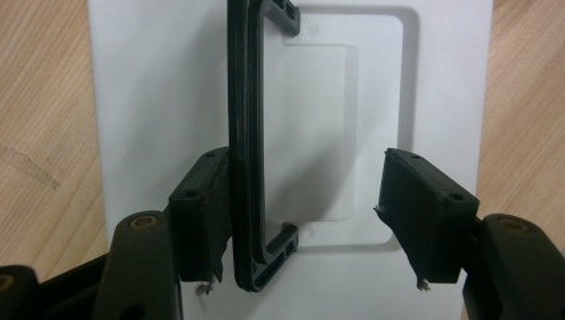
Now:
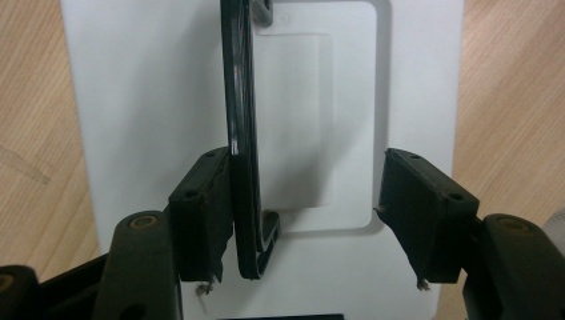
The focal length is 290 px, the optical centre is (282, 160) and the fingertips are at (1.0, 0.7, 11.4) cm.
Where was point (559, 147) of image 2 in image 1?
out of view
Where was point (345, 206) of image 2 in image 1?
[367, 219]
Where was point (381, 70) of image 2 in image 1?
[407, 82]
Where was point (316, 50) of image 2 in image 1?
[342, 60]
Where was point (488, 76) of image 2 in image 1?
[508, 95]
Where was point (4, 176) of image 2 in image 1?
[12, 179]
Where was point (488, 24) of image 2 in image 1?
[509, 43]
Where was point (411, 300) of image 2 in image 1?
[425, 312]
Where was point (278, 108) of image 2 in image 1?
[300, 116]
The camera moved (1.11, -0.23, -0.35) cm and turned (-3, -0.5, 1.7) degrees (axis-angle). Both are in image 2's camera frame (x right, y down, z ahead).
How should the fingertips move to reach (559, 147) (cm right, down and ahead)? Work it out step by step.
Same point in image 1: out of view, so can't triangulate
Depth ≈ 16.4 cm
Right of the camera = (x − centre x) × depth ÷ focal length = (559 − 282) × 16.4 ÷ 290 = 15.7 cm
Down from the camera = (y − centre y) × depth ÷ focal length = (147 − 160) × 16.4 ÷ 290 = -0.7 cm
From the fingertips = (right, down, depth) − fingertips = (15.7, -0.7, 16.4) − (1.0, 0.7, 11.4) = (14.7, -1.4, 5.0) cm
Is that point where the fingertips would close? no
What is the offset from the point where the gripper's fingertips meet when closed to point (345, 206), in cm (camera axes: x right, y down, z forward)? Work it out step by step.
Same point in image 1: (367, 219)
Lens distortion: small
With the camera's turn undone = (367, 219) rotated by (3, 0.5, -1.7) degrees = (370, 201)
Disparity in x = 370 − 345 = 25 px
Pixels from centre = 370 − 282 = 88 px
Depth = (focal length × move right − pixels from centre × move ahead) ÷ disparity = (290 × 1.11 − 88 × (-0.35)) ÷ 25 = (321.9 − (-30.8)) ÷ 25 = 352.7 ÷ 25 = 14.1 cm
Right of the camera = (x − centre x) × depth ÷ focal length = (345 − 282) × 14.1 ÷ 290 = 3.1 cm
Down from the camera = (y − centre y) × depth ÷ focal length = (206 − 160) × 14.1 ÷ 290 = 2.2 cm
From the fingertips = (right, down, depth) − fingertips = (3.1, 2.2, 14.1) − (1.0, 0.7, 11.4) = (2.1, 1.5, 2.7) cm
Is that point where the fingertips would close? no
